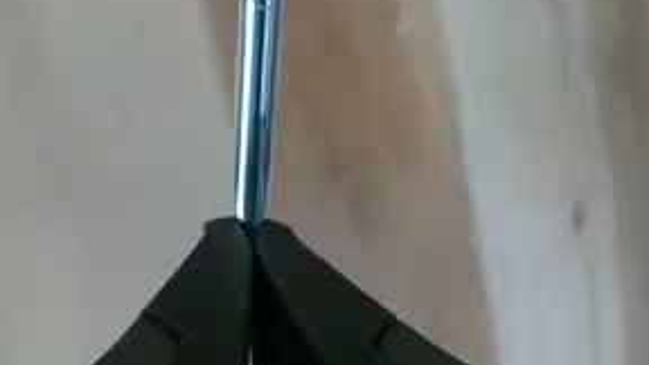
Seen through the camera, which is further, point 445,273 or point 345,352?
point 445,273

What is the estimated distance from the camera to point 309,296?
3.22 inches

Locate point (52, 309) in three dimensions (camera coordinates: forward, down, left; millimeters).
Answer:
(161, 29, 62)

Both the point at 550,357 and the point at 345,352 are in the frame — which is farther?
the point at 550,357

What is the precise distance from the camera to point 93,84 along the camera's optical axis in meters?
0.146

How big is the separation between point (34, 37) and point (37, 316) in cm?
6.4

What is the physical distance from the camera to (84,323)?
16.1 cm

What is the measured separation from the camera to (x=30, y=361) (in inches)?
6.47

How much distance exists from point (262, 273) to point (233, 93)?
66 millimetres

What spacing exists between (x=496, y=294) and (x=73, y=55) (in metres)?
0.100

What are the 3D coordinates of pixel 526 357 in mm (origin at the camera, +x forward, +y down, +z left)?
(163, 36, -40)

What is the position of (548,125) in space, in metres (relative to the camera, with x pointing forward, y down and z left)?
(0.149, -0.011, -0.042)

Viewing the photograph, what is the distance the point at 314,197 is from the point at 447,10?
1.76 inches

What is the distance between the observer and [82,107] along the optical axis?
147mm

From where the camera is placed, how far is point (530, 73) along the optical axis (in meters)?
0.146

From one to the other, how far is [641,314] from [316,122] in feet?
0.246

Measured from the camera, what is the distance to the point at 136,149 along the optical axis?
0.492ft

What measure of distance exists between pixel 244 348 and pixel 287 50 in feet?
0.280

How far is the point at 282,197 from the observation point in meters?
0.153

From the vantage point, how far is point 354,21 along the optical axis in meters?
0.143

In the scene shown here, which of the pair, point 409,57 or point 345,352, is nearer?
point 345,352
